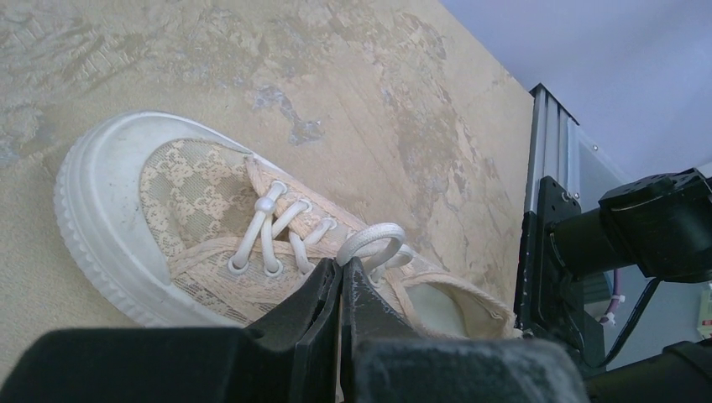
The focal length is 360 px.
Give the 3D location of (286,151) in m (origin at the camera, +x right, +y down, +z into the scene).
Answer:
(-0.054, -0.038, 0.261)

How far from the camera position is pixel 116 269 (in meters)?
0.149

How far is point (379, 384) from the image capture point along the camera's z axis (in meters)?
0.030

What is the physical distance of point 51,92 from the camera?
0.629 ft

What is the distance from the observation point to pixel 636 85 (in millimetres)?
515

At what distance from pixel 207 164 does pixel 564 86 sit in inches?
22.19

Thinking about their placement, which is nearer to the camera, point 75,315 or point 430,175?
point 75,315

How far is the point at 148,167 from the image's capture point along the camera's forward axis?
6.11 inches

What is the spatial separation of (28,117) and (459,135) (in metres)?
0.353

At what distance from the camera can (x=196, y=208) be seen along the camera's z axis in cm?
17.4

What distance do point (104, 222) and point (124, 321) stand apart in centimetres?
5.8

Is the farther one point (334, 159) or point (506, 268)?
point (506, 268)

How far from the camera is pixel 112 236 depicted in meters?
0.143

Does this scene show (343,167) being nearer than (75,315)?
No

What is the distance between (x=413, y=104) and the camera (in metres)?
0.371

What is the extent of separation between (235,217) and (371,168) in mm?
142

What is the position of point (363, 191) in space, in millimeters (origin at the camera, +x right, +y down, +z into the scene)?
(2, -10, 287)

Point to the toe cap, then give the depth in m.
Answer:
[109,151], 0.149 m

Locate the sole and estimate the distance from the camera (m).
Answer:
(80, 243), 0.149 m
